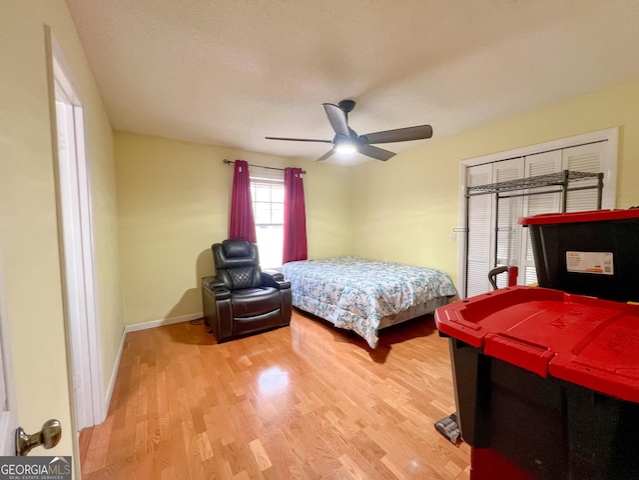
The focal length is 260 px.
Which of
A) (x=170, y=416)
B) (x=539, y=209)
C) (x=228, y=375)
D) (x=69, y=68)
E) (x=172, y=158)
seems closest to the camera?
(x=69, y=68)

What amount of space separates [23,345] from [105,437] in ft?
4.43

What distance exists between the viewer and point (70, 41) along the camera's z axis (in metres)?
1.36

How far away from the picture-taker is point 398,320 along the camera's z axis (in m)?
2.93

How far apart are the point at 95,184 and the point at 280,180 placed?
2652mm

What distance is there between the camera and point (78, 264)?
160 centimetres

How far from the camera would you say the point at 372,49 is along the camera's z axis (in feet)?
5.60

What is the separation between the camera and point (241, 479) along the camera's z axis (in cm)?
130

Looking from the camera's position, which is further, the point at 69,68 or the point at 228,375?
the point at 228,375

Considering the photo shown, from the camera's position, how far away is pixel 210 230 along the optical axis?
12.1 feet

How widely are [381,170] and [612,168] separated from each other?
2663 millimetres

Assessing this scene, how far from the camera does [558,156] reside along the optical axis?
8.32 feet

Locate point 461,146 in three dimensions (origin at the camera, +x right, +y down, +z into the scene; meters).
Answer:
(1.80, -1.18, 3.25)

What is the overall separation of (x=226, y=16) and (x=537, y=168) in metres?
3.11

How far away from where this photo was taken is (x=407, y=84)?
7.02 ft

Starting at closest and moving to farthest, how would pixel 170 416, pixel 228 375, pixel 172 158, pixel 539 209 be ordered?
pixel 170 416
pixel 228 375
pixel 539 209
pixel 172 158

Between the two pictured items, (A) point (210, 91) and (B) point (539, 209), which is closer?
(A) point (210, 91)

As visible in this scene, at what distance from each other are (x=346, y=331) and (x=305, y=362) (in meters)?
0.72

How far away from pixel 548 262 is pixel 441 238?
2.57 meters

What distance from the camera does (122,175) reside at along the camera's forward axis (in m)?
3.08

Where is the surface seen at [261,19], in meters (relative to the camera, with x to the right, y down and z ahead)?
(-0.33, -1.25, 1.46)

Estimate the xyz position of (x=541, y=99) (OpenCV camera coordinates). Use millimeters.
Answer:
(2062, -1302, 2381)

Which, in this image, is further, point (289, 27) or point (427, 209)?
point (427, 209)
